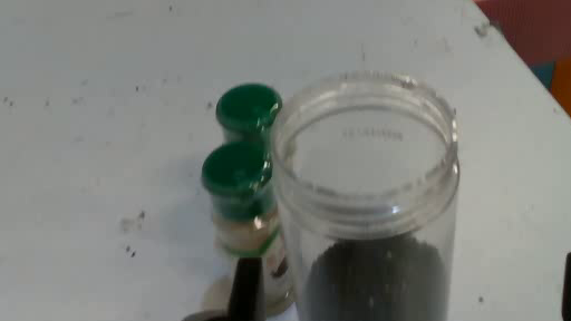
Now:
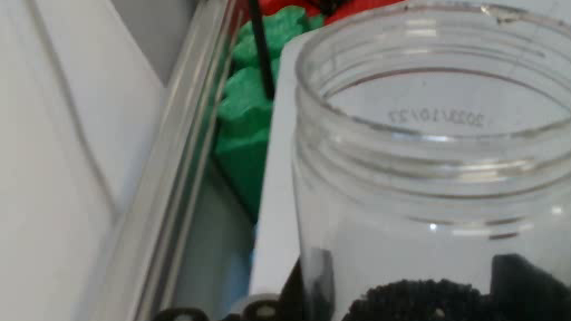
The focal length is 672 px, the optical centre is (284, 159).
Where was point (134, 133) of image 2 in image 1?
out of view
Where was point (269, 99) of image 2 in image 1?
out of view
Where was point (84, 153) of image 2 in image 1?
out of view
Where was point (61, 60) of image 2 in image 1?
out of view
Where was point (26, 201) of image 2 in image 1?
out of view
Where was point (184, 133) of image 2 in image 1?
out of view
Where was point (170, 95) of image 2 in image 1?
out of view
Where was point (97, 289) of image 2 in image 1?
out of view
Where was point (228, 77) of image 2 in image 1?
out of view
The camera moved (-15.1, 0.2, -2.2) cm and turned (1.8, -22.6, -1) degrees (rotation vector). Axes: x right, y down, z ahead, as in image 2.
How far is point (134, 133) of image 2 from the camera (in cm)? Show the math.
Match in image 1: out of view, so can't triangulate
Estimated depth ≈ 85.7 cm
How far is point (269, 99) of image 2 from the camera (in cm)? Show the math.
Match in image 1: out of view, so can't triangulate
Estimated depth ≈ 90.2 cm
